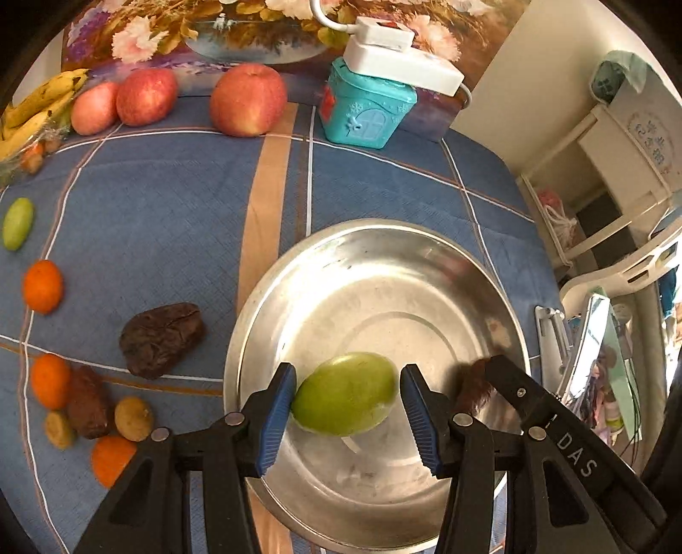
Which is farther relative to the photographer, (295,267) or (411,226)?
(411,226)

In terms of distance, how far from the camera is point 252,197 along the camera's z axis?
0.18 meters

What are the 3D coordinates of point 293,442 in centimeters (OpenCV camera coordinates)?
(-3.0, 8.6, 13.7)

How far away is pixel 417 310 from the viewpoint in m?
0.20

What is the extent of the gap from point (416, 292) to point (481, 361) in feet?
0.26

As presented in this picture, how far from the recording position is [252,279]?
16.1 cm

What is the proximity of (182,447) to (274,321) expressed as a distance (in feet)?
0.29

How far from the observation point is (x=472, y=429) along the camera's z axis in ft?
0.23

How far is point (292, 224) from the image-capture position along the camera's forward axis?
0.18 metres

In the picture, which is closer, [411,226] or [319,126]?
[411,226]

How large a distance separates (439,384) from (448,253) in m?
0.10

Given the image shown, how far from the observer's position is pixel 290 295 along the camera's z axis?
15.1 centimetres

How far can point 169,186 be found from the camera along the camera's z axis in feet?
0.52

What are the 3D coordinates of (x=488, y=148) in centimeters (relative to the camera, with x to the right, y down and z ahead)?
(28.2, -29.5, 39.4)

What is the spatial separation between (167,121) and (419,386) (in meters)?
0.32

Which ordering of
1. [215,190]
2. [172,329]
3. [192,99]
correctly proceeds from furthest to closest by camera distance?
[192,99] > [215,190] > [172,329]

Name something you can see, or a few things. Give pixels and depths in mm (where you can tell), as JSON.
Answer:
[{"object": "green fruit", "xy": [17, 222]}, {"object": "teal box", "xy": [362, 111], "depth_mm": 201}, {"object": "steel bowl", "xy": [383, 238], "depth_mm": 179}]

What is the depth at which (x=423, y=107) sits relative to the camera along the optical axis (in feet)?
0.86
